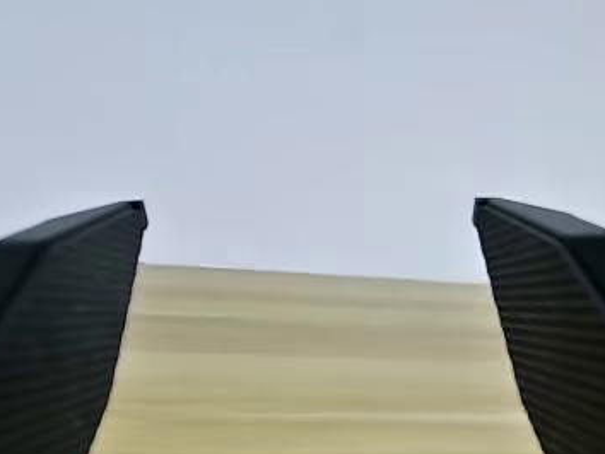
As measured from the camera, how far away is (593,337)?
0.214ft

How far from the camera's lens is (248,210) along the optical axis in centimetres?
66.9

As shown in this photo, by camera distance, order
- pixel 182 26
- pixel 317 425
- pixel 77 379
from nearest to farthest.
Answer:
pixel 77 379, pixel 317 425, pixel 182 26

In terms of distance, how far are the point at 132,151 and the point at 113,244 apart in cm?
57.6

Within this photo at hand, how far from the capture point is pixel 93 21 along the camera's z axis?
0.573m

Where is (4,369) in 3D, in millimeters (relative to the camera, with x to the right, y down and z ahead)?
(-33, 16, 56)

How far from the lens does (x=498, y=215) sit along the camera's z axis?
0.091 meters

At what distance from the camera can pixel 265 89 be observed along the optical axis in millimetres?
627

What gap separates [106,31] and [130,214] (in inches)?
22.56

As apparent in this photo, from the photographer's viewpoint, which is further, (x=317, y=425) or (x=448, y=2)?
(x=448, y=2)

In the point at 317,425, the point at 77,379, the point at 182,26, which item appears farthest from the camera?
the point at 182,26

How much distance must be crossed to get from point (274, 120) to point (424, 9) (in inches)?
8.87

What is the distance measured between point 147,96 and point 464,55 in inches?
15.62

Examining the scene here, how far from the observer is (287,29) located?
23.94 inches

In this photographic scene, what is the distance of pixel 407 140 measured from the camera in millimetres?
669

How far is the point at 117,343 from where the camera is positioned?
0.090 m

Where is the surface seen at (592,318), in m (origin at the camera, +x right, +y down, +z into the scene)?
(0.034, 0.011, 0.065)

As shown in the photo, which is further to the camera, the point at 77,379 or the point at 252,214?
the point at 252,214

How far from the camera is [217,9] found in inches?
23.27

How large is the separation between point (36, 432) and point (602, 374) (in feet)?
0.223

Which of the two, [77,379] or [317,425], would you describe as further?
[317,425]

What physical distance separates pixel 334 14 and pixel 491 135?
265 millimetres

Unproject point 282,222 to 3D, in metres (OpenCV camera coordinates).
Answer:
(-0.026, -0.006, 0.681)
